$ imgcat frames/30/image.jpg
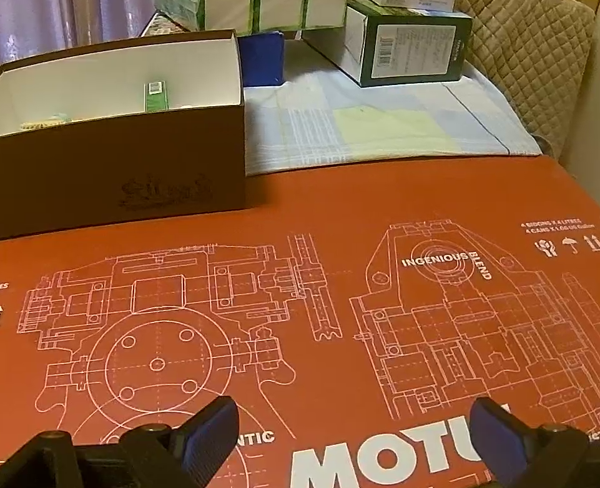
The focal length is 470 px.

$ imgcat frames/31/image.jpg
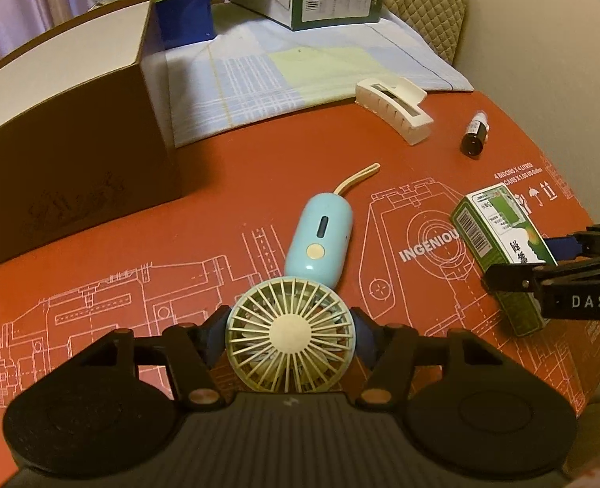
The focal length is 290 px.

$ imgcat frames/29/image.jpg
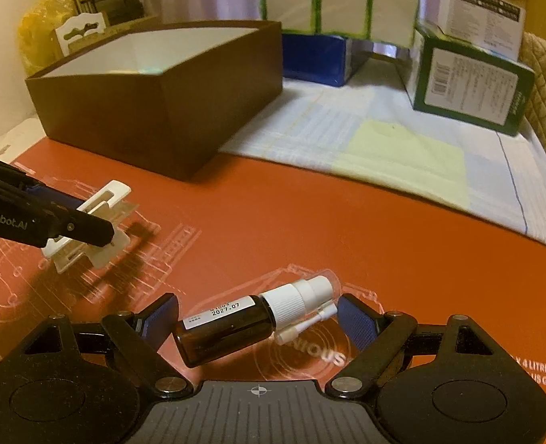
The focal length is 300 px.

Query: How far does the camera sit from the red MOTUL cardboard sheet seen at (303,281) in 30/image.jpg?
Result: 40.3 cm
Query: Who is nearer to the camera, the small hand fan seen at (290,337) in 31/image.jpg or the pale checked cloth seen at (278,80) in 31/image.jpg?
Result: the small hand fan
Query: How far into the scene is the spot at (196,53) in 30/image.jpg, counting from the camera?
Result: 58.6 cm
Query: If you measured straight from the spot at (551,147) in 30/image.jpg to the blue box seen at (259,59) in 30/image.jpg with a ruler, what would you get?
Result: 79.1 cm
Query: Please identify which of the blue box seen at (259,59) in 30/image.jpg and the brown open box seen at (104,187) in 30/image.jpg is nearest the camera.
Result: the brown open box
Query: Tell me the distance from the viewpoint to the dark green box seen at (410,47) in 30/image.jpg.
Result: 70.1 cm
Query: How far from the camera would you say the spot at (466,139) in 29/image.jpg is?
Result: 35.3 cm
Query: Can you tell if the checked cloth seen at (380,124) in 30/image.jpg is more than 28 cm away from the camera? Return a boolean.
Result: true
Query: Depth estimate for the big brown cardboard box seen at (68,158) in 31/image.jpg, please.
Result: 13.6 cm
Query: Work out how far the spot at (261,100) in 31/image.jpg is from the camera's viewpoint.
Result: 27.4 cm
